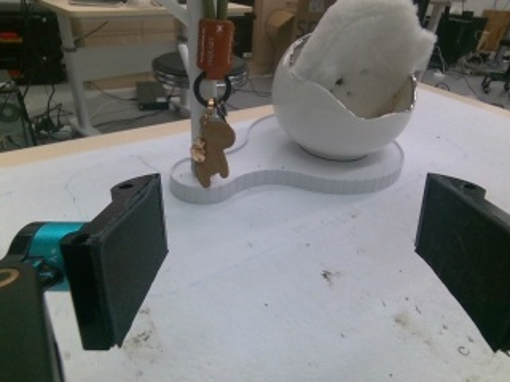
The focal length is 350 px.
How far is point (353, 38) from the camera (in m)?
0.274
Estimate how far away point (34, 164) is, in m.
0.316
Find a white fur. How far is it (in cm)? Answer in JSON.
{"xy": [367, 46], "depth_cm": 28.6}
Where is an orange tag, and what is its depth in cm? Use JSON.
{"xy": [215, 29], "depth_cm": 22.2}
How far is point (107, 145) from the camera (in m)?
0.355
